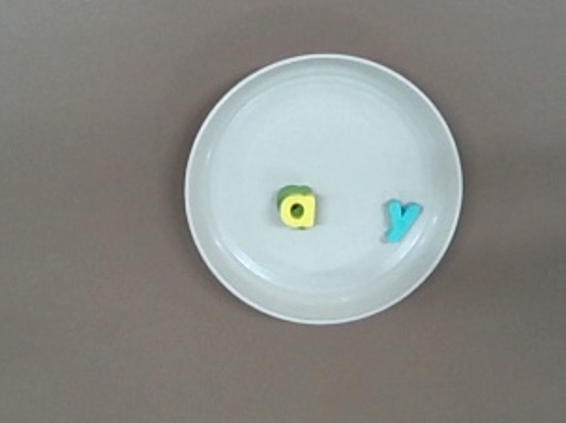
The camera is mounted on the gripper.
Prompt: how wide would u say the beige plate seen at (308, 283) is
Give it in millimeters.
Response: 199 mm

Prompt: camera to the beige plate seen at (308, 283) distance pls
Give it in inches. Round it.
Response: 22 in

